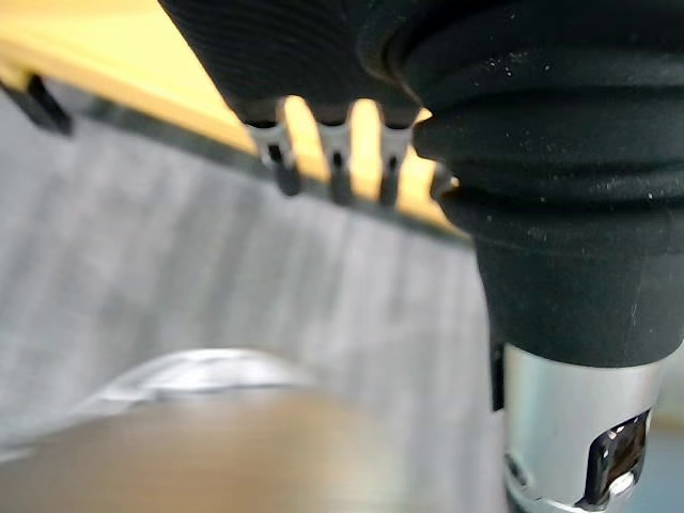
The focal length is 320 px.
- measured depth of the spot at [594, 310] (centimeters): 6.8
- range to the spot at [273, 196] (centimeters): 54.7
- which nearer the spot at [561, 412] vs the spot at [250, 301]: spot at [561, 412]
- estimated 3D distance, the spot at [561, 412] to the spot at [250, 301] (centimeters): 47.0
